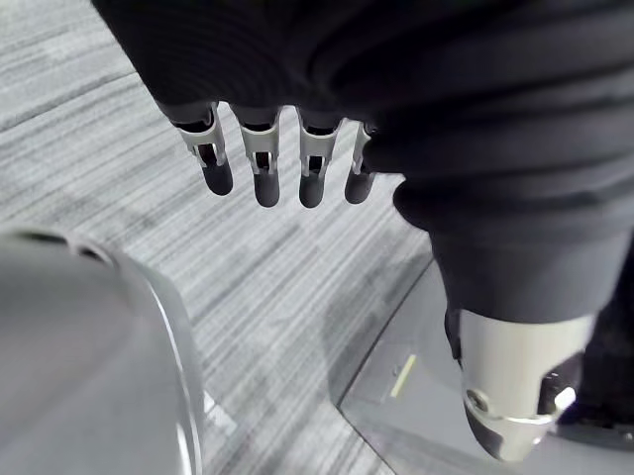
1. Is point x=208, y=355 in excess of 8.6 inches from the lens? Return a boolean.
True
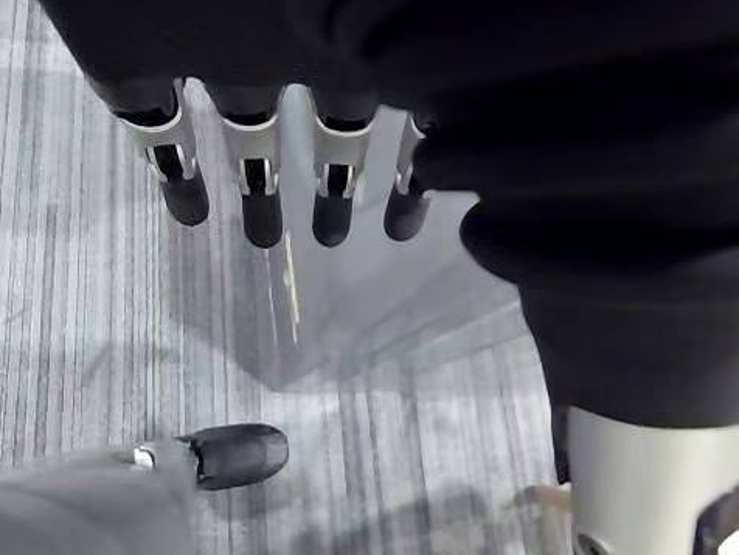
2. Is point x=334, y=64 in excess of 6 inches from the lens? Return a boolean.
False
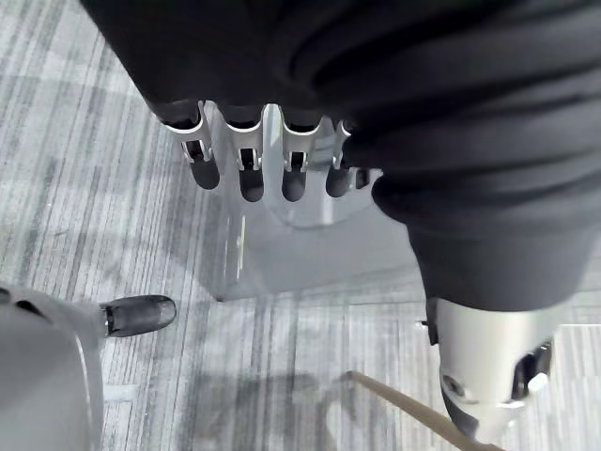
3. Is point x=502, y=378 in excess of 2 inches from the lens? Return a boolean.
True
